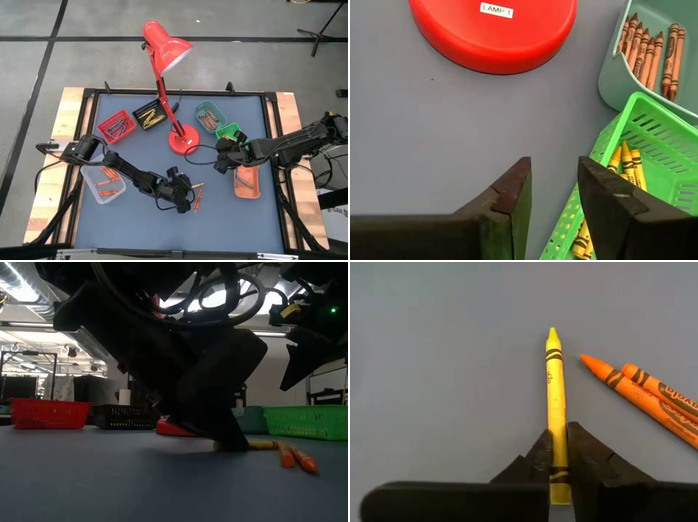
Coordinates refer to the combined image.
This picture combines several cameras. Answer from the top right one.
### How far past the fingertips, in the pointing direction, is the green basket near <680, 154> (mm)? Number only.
79

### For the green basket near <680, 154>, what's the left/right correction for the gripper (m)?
0.109 to the right

